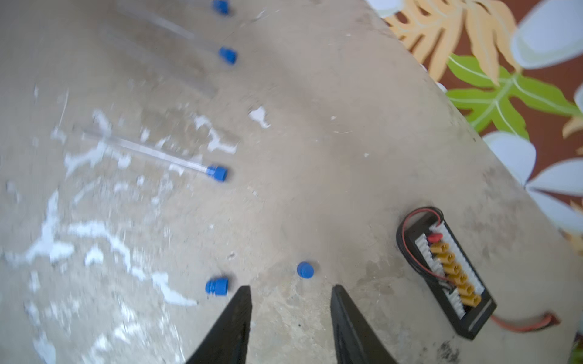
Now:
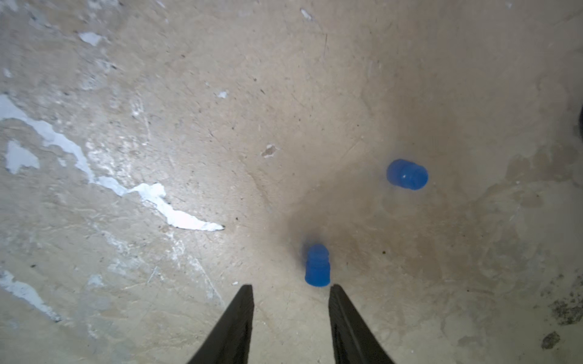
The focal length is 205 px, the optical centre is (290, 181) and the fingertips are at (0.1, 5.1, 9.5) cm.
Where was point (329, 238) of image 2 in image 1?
[263, 313]
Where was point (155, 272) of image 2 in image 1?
[145, 338]
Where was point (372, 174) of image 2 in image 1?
[288, 270]
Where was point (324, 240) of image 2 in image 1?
[260, 315]
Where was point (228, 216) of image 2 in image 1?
[201, 295]
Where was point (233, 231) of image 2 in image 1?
[203, 307]
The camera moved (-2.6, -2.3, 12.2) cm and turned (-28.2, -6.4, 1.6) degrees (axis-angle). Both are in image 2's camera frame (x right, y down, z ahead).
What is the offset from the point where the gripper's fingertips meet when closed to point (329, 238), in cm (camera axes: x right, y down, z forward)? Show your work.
In image 1: (263, 313)
Lens distortion: small, but non-square pixels can throw off triangulation
Depth by eye ~ 13.7 cm
Right of the camera ~ 2.6 cm
Down from the camera ~ 3.6 cm
From the fingertips = (right, down, depth) - fingertips = (2.6, 3.6, 13.7) - (0.1, 5.1, 9.5) = (2.5, -1.5, 4.2) cm
Is that point where the fingertips would close? no
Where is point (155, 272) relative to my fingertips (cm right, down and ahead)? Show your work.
In image 1: (145, 338)
Lens distortion: small, but non-square pixels can throw off triangulation
Depth by eye ~ 12.8 cm
Right of the camera ~ -8.4 cm
Down from the camera ~ 5.3 cm
From the fingertips = (right, down, depth) - fingertips = (-8.4, 5.3, 12.8) - (0.1, 5.1, 9.5) = (-8.5, 0.2, 3.3) cm
Is that point where the fingertips would close? no
